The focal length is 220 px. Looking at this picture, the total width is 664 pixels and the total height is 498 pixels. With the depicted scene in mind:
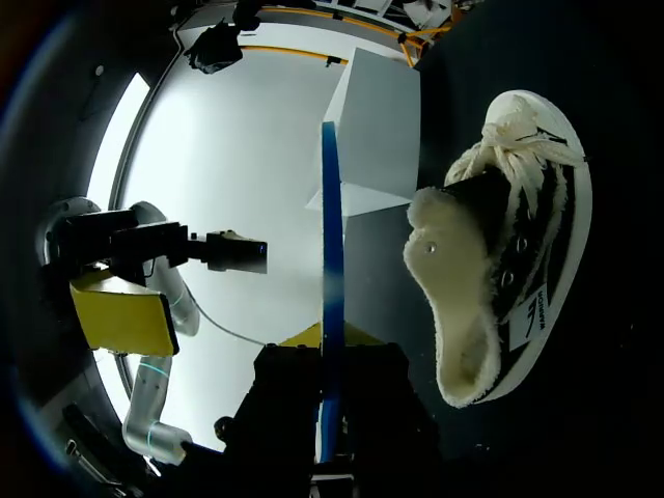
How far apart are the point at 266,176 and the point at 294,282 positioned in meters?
0.754

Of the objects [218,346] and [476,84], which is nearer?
[476,84]

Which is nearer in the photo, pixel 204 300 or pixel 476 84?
pixel 476 84

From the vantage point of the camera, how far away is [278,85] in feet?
4.243

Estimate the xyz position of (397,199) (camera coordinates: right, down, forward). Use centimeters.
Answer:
(10.8, -7.5, 34.2)

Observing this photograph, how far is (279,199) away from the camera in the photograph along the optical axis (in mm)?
1428

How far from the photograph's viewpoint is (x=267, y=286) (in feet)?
4.781

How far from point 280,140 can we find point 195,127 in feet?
2.417

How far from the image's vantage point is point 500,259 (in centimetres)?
7.6

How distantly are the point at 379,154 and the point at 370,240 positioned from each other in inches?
8.56

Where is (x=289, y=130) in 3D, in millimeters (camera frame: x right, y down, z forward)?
(-293, -809, 1365)

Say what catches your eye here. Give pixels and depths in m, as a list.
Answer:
- shoe [508, 259]: 0.076 m

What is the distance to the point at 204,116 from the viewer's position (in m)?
1.276

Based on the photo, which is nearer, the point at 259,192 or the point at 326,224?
the point at 326,224

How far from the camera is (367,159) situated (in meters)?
0.303

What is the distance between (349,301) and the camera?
21.81 inches

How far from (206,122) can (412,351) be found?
183.4 centimetres

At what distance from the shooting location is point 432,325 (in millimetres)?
238
